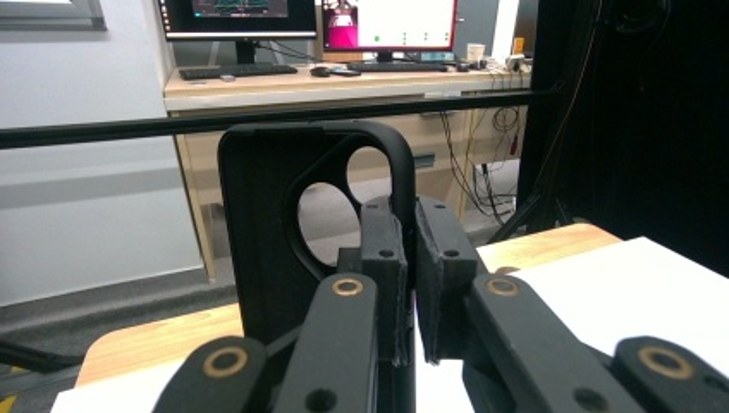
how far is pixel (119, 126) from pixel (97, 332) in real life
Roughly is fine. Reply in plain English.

The distance is about 0.8 m.

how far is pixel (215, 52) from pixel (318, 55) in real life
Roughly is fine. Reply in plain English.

The distance is about 0.5 m.

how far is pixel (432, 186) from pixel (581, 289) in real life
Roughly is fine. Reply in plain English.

The distance is about 1.5 m.

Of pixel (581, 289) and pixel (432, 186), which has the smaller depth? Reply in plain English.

That would be pixel (581, 289).

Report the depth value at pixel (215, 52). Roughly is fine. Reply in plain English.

I'd estimate 1.9 m.

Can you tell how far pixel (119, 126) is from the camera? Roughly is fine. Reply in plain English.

Close to 0.9 m.

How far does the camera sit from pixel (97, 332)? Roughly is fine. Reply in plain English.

Depth: 1.3 m.

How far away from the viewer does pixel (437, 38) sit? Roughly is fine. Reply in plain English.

1.8 m from the camera.

